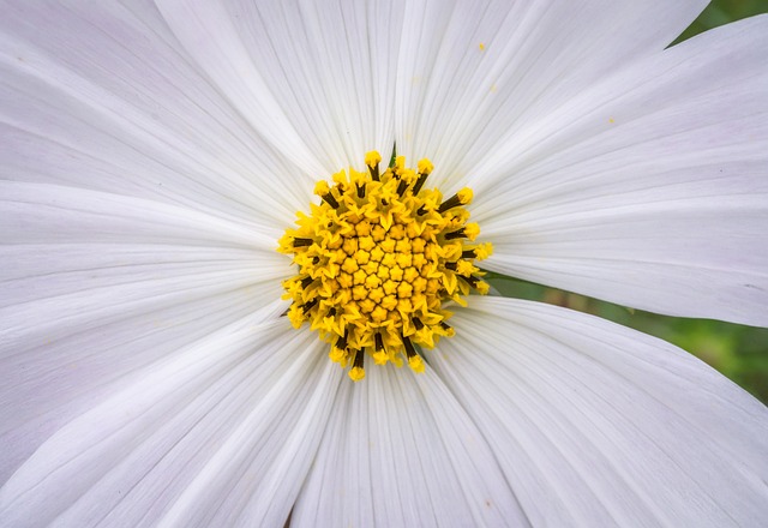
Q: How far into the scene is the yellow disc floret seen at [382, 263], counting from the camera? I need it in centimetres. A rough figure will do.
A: 8 cm
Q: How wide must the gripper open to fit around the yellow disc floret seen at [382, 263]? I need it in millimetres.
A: 15 mm
